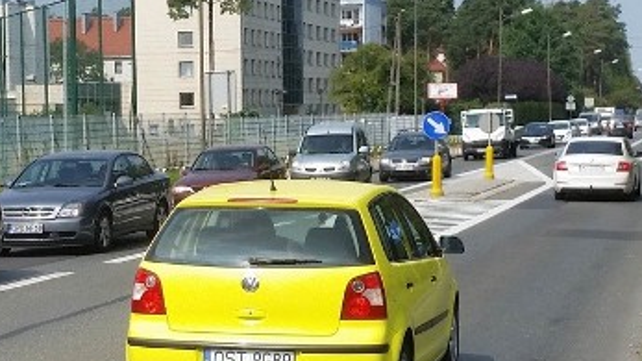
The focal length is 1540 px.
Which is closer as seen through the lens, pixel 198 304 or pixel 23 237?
pixel 198 304

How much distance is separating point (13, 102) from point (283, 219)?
1186 inches

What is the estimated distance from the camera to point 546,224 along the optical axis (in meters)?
28.2

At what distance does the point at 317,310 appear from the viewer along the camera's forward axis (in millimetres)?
8583

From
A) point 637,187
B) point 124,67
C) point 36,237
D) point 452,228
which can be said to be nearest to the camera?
point 36,237

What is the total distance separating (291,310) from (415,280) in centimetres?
114

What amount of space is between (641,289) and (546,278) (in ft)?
4.93

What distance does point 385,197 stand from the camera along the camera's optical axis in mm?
9894

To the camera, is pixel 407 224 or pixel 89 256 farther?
pixel 89 256

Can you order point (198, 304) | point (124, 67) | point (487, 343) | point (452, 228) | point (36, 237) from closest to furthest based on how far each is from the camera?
point (198, 304), point (487, 343), point (36, 237), point (452, 228), point (124, 67)

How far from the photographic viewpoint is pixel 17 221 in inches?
875

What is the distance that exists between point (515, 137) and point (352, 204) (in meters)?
68.8

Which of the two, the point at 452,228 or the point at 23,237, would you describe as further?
the point at 452,228

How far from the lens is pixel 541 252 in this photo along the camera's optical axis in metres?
22.2

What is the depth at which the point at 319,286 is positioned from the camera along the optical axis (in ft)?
28.2

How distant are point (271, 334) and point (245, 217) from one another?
0.82 meters

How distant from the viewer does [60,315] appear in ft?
48.6

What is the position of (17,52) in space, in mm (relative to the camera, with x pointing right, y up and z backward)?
(-7690, 3240, -38686)

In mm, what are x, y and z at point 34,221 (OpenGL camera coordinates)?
(-4154, -589, -22095)

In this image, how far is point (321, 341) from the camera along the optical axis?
8519mm

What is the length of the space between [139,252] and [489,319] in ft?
30.7

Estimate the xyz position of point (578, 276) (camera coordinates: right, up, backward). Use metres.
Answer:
(3.09, -1.16, -18.75)

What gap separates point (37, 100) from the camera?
128 feet
